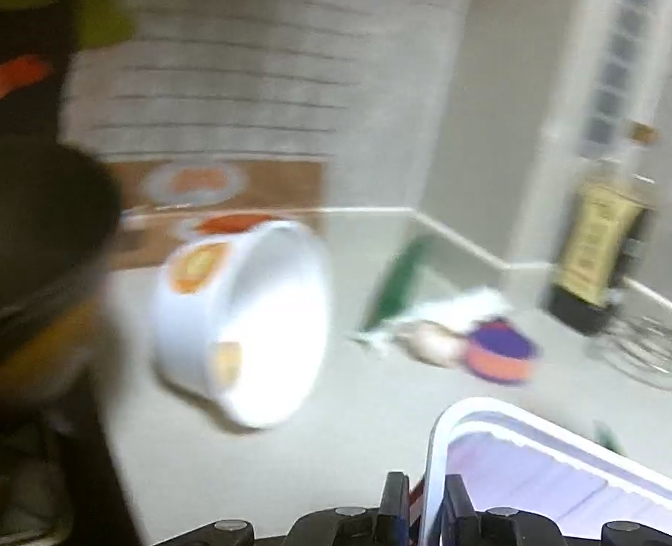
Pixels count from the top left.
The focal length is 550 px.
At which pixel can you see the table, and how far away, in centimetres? x=386, y=383, 48.6 cm
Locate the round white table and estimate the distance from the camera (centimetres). can't see any round white table
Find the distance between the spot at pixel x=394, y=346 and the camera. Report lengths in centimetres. 54.5
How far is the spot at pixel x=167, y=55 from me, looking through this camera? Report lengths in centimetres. 53.9
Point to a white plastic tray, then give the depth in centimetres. x=600, y=494, 16.9 cm
